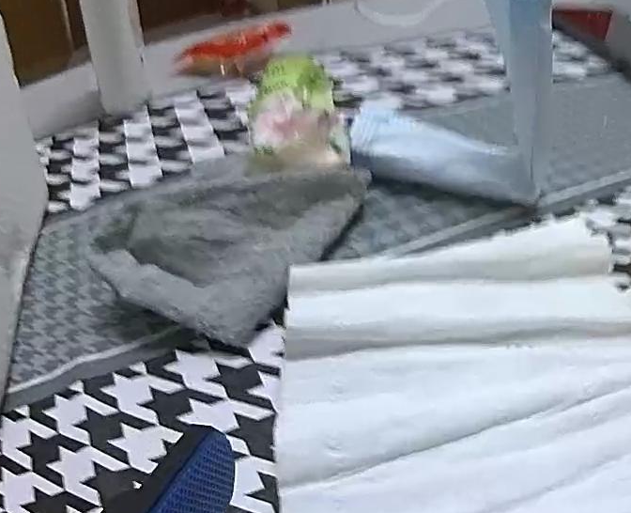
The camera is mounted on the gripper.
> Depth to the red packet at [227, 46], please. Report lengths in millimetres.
401 millimetres from the camera.
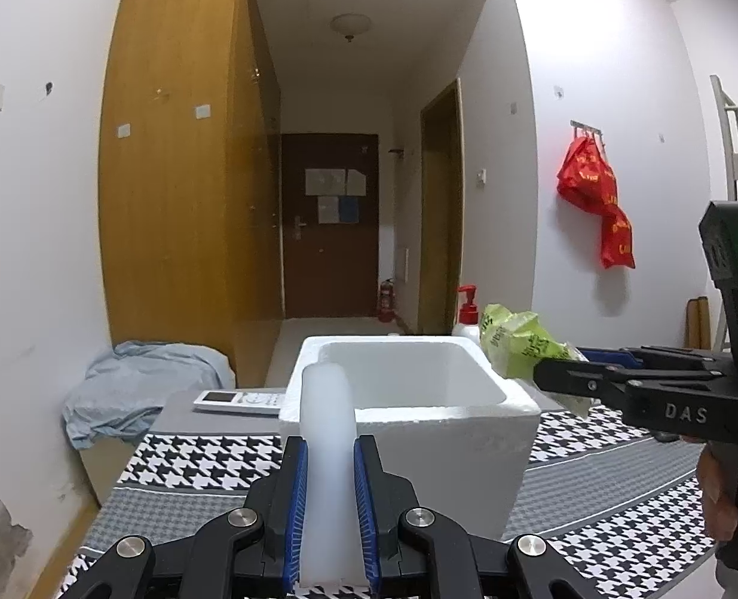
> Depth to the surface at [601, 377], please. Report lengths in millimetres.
157 millimetres from the camera.
